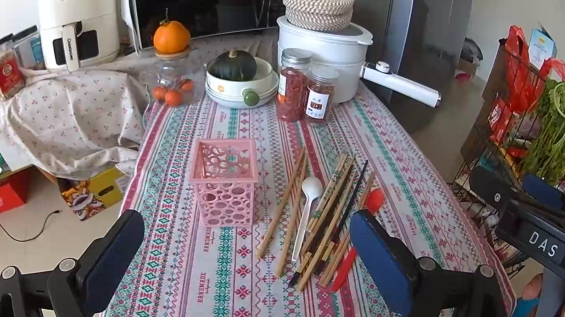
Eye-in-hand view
Input: From the camera's view, which of right or left makes the statement 'the white spoon at [312, 188] lies to the ___ of the orange at [174, 97]' true?
Output: right
Input: If the left and right halves of the photo were swapped, would the red spoon at [375, 200] end up in the right half?
Output: no
Input: Switching sharp focus from the red spoon at [375, 200] to the orange at [174, 97], should the focus distance move farther or nearer?
Output: farther
Input: The orange at [174, 97] should sit in the middle of the final image. Trimming is not allowed, only adding canvas: which side, left or right?
Output: left
Input: Of the red spoon at [375, 200] or the green squash at [234, 65], which would a left-moving sweep hit last?
Output: the green squash
